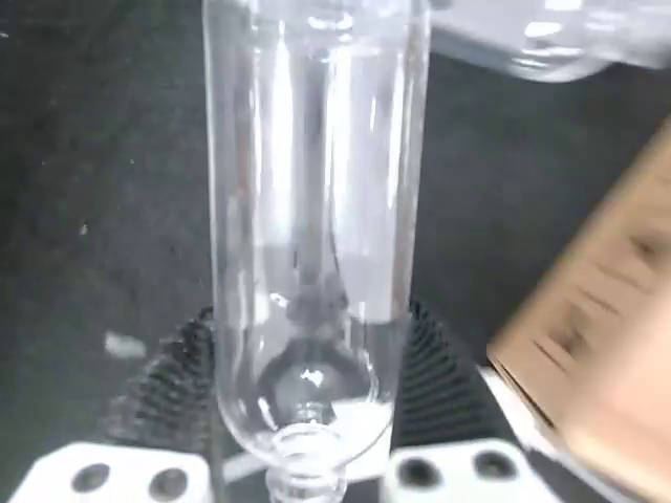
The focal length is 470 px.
The point at (105, 278) appears at a camera distance of 164 mm.
In camera coordinates, the point at (125, 215) has a depth of 158 mm.
For the point at (620, 366) versus the point at (129, 141), closer to the camera is the point at (620, 366).
In this image, the depth of the point at (104, 58) is roughly 146 mm.
The point at (619, 192) is at a depth of 157 mm.
The point at (125, 215) lies at a distance from the point at (619, 192) of about 163 mm.
The distance between the lens and the point at (71, 148) is 153 mm.
